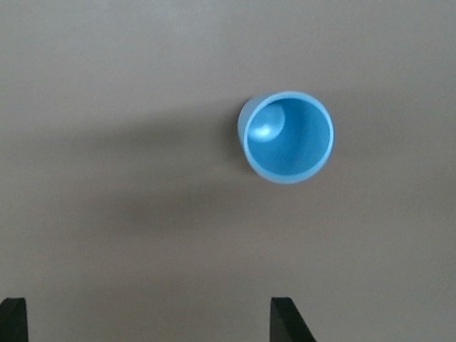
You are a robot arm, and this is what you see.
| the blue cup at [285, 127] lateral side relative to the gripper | right |
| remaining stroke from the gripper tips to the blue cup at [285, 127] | 29 cm |
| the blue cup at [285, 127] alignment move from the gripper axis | right: 13 cm, then up: 6 cm |
